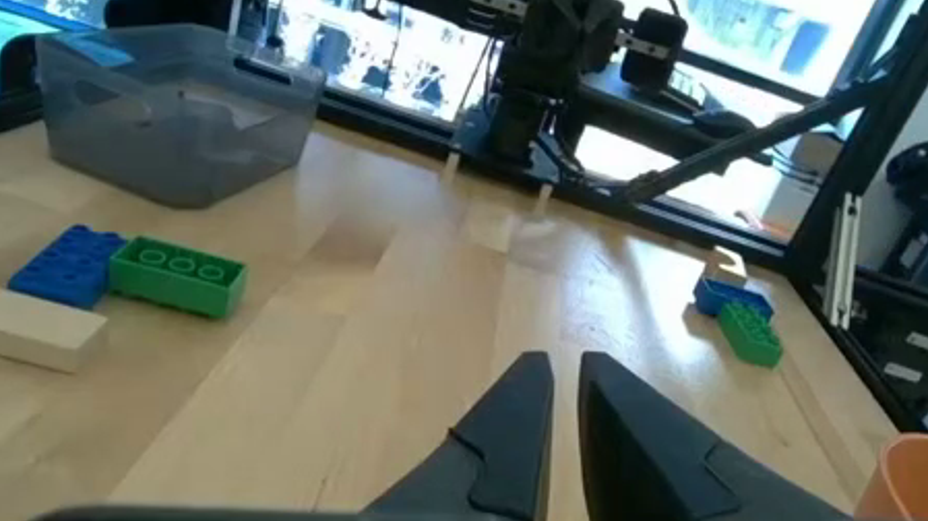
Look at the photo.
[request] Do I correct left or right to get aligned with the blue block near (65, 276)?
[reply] Left.
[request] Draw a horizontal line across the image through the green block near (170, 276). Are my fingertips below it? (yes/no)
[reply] Yes.
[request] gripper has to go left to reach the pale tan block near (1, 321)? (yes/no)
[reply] Yes.
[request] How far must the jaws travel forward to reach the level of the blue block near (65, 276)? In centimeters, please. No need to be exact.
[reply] 23 centimeters.
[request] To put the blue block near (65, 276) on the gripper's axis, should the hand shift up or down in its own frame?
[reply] Down.
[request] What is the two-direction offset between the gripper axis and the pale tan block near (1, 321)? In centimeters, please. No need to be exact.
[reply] Left by 25 centimeters, then down by 8 centimeters.
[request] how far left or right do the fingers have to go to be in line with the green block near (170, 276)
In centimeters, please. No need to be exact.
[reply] Left by 19 centimeters.
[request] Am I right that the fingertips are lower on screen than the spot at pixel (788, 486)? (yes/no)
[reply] No.
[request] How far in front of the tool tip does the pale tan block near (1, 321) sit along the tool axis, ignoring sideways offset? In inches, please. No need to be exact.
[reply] 7 inches.
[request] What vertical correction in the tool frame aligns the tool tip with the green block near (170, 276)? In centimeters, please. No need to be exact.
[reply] Down by 8 centimeters.
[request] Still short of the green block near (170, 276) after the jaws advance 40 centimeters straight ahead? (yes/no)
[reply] No.
